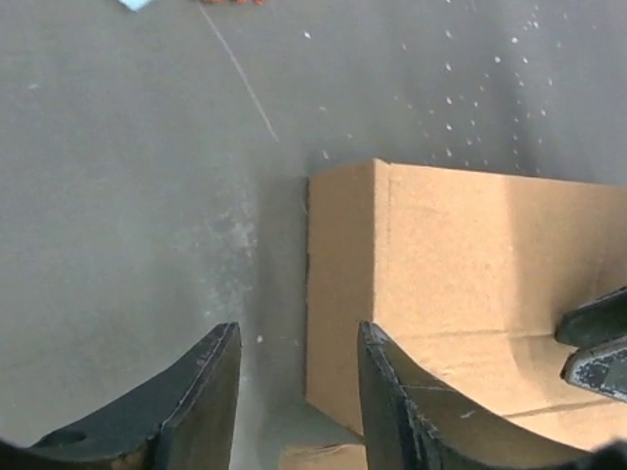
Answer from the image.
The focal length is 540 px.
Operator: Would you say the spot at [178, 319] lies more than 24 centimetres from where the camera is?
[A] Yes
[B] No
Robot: [B] No
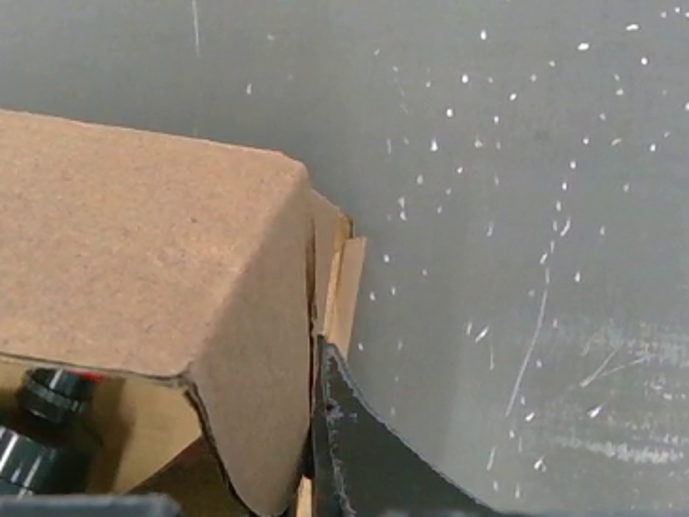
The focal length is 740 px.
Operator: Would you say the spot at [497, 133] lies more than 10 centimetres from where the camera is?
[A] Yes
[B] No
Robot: [A] Yes
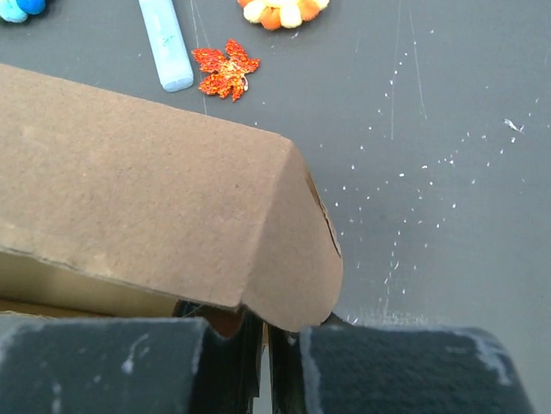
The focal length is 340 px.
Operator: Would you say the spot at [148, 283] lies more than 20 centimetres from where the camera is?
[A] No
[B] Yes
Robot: [A] No
